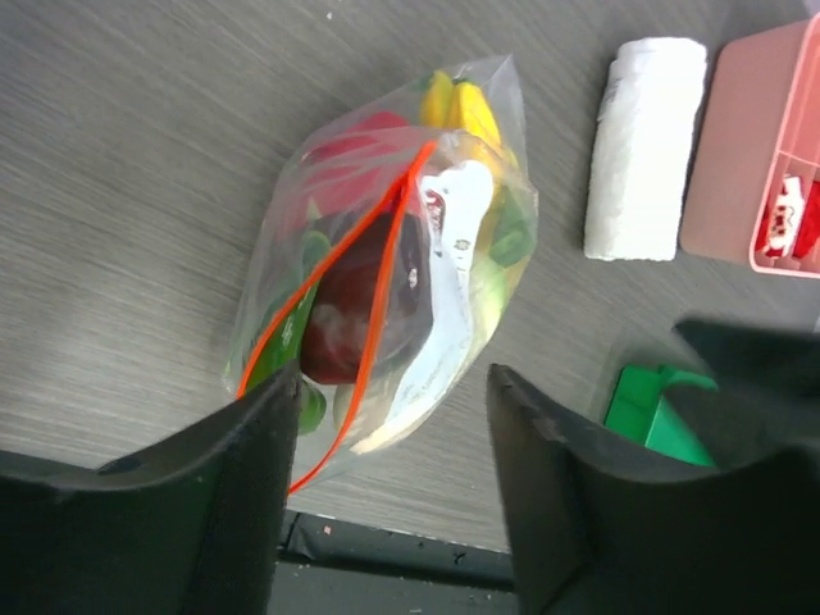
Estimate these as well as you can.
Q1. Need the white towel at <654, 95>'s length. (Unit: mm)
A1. 178 mm

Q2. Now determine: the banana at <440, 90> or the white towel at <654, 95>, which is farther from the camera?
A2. the white towel

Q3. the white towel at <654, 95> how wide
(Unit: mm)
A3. 80 mm

